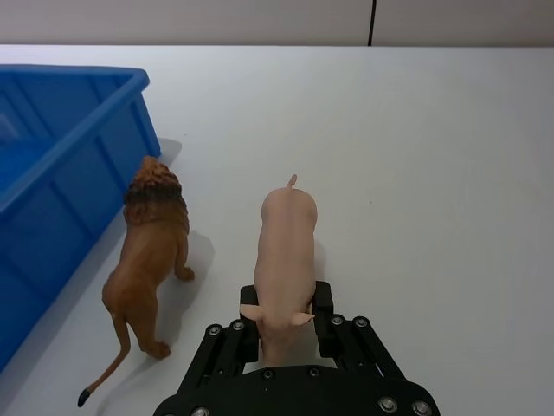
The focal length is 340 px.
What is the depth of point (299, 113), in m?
0.34
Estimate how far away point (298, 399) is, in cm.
10.0
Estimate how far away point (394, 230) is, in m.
0.23
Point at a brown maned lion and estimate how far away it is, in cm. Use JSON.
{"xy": [154, 251], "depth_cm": 17.2}
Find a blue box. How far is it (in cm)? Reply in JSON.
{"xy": [78, 82], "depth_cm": 27.7}
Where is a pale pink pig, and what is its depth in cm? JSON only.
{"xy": [286, 235], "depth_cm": 16.7}
